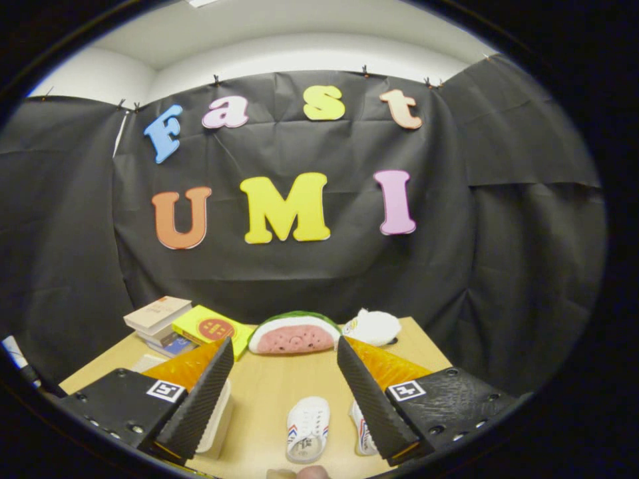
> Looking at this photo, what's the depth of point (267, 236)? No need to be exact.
0.87 metres
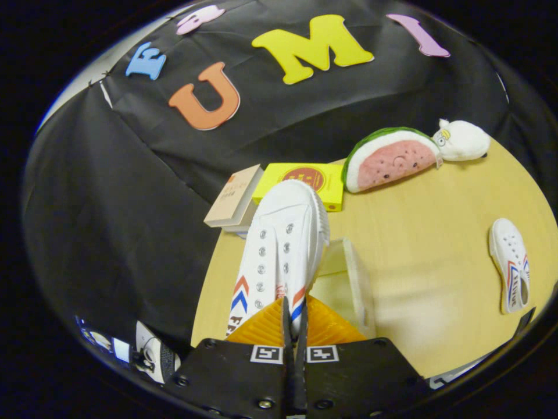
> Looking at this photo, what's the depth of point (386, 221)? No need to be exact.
0.40 metres
